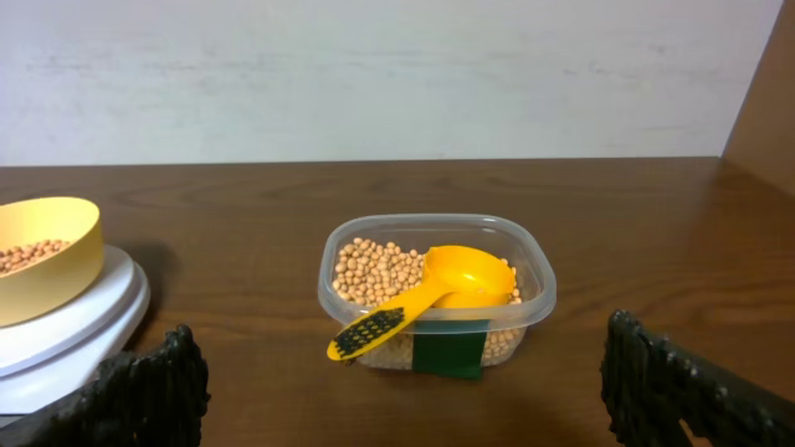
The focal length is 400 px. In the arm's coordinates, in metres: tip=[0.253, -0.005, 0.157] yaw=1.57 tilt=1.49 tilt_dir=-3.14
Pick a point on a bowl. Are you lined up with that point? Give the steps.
Bowl: pixel (40, 286)
Where the gripper would land, going straight down: below the image
Offset right in the image ≈ -0.234 m
Offset up in the image ≈ 0.140 m
Image right, in the arm's axes = (cos(yaw), sin(yaw)) = (cos(1.57), sin(1.57)) = (0.001, 1.000)
Image up, in the arm's axes = (-sin(yaw), cos(yaw)) = (-1.000, 0.001)
Move = offset right · image right + offset up · image up = -0.234 · (0.001, 1.000) + 0.140 · (-1.000, 0.001) = (-0.140, -0.234) m
New position = tip + move = (0.253, -0.005) + (-0.140, -0.234) = (0.113, -0.239) m
Distance to move = √((-0.140)² + (-0.234)²) = 0.273 m
Lined up (within 0.02 m)? 0.273 ≥ 0.02, so no
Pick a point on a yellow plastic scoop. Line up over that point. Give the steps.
Yellow plastic scoop: pixel (467, 277)
Where the gripper would land, going straight down: below the image
Offset right in the image ≈ 0.048 m
Offset up in the image ≈ 0.154 m
Image right, in the arm's axes = (cos(yaw), sin(yaw)) = (cos(1.57), sin(1.57)) = (0.001, 1.000)
Image up, in the arm's axes = (-sin(yaw), cos(yaw)) = (-1.000, 0.001)
Move = offset right · image right + offset up · image up = 0.048 · (0.001, 1.000) + 0.154 · (-1.000, 0.001) = (-0.154, 0.048) m
New position = tip + move = (0.253, -0.005) + (-0.154, 0.048) = (0.099, 0.043) m
Distance to move = √((-0.154)² + 0.048²) = 0.161 m
Lined up already (within 0.02 m)? 0.161 ≥ 0.02, so no
